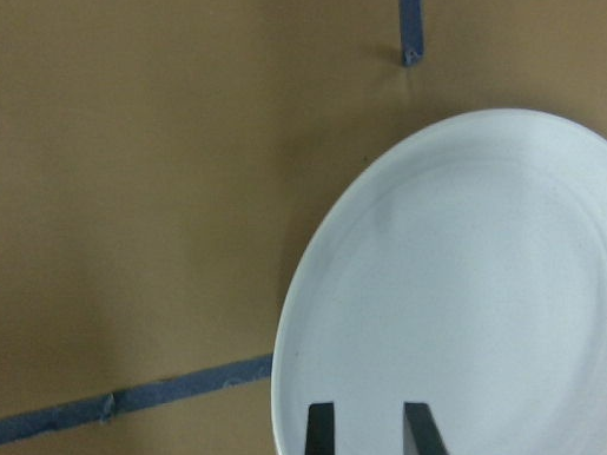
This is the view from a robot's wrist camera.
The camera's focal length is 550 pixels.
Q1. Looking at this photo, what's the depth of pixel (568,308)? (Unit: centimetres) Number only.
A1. 26.7

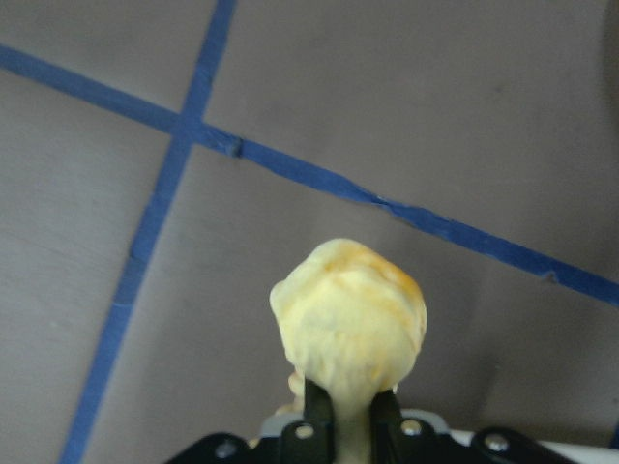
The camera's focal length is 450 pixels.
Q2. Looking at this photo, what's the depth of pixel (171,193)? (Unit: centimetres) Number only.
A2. 20.0

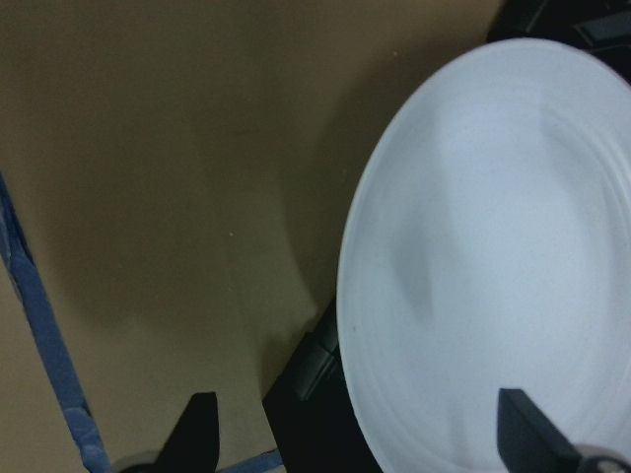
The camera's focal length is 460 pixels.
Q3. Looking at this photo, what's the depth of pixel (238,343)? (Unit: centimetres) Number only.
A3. 20.6

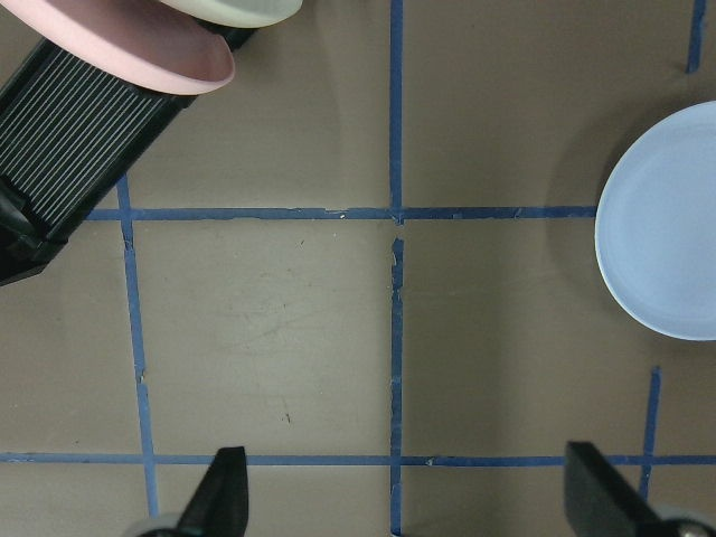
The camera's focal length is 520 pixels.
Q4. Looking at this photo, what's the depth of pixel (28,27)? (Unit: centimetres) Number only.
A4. 42.6

